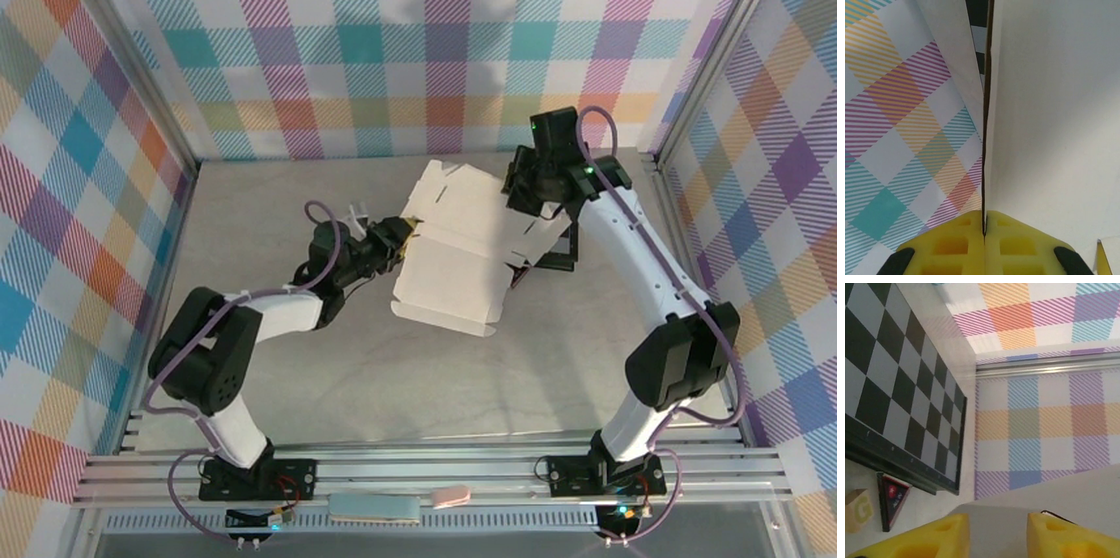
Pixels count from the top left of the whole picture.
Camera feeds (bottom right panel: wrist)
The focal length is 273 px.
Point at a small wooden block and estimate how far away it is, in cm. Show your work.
Location: (855, 510)
Endpoints: (850, 492), (860, 530)
Apparent size = sqrt((860 - 850)^2 + (530 - 492)^2) = 39 px
Physical size: about 3.7 cm
Distance = focal length * physical size / apparent size = 273 * 3.7 / 39 = 25.9 cm
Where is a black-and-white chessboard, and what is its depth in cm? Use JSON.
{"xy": [869, 376], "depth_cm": 23.8}
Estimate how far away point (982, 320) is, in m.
0.597
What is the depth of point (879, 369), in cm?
25.3
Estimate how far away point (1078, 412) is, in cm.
74.8
